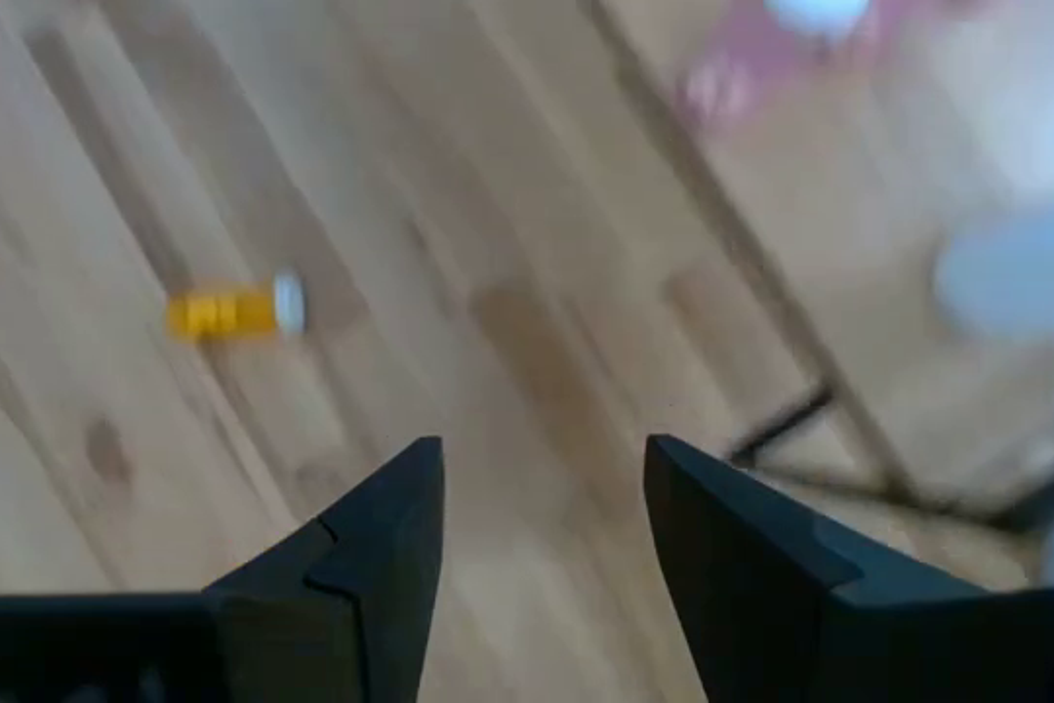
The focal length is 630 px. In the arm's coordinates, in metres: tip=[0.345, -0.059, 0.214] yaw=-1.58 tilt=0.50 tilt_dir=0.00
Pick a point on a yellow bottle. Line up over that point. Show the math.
Yellow bottle: pixel (237, 313)
Spot straight below the gripper: (515, 446)
Offset right in the image: about -0.143 m
Offset up in the image: about 0.066 m
Image right, in the arm's axes = (cos(yaw), sin(yaw)) = (cos(-1.58), sin(-1.58)) = (-0.009, -1.000)
Image up, in the arm's axes = (-sin(yaw), cos(yaw)) = (1.000, -0.009)
Move = offset right * image right + offset up * image up = -0.143 * (-0.009, -1.000) + 0.066 * (1.000, -0.009) = (0.067, 0.142) m
Target = tip + move = (0.345, -0.059) + (0.067, 0.142) = (0.412, 0.083) m
Distance to move = sqrt(0.067^2 + 0.142^2) = 0.157 m
Lined up already (within 0.02 m)? 0.157 >= 0.02, so no
